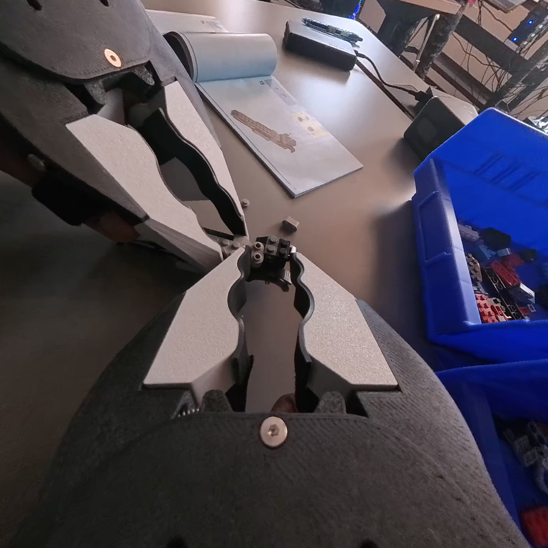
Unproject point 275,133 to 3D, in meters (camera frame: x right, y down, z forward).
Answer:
(0.002, -0.169, 0.277)

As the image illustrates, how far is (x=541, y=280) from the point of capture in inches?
11.20

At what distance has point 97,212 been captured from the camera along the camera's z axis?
0.108m

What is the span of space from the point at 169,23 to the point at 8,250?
15.09 inches

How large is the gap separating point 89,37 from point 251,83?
11.06 inches

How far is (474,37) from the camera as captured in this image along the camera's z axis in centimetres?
204.7

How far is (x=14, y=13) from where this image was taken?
7.3 centimetres

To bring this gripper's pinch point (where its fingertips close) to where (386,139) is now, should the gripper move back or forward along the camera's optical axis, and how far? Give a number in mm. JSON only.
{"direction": "forward", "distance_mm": 195}

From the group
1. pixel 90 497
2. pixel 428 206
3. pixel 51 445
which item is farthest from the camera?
pixel 428 206

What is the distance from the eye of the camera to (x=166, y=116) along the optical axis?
120 millimetres

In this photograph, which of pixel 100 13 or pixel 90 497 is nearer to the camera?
pixel 90 497

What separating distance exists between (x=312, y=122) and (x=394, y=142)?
138mm

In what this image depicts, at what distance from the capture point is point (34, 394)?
0.121 meters

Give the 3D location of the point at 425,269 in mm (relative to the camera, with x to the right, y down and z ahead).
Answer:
(135, -4, 205)

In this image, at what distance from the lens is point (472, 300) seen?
0.164 meters

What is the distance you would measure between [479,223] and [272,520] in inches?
15.26

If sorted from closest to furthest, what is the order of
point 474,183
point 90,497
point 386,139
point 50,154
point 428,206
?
point 90,497 → point 50,154 → point 428,206 → point 474,183 → point 386,139

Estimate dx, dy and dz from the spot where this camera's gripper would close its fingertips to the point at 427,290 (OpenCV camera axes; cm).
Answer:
(14.1, 3.0, 5.6)

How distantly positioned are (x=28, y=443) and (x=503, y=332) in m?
0.266

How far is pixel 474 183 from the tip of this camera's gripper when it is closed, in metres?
0.271

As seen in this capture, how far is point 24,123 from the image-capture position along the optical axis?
0.075 m

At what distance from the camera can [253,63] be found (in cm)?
30.2

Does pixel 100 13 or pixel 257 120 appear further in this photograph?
pixel 257 120

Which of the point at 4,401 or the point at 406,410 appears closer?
the point at 406,410

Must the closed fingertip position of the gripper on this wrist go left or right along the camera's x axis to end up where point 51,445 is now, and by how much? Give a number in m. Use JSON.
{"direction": "left", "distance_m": 0.109}

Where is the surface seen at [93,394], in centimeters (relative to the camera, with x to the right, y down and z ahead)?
(-4.7, 3.2, 6.0)

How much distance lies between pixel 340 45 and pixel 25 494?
0.636 meters
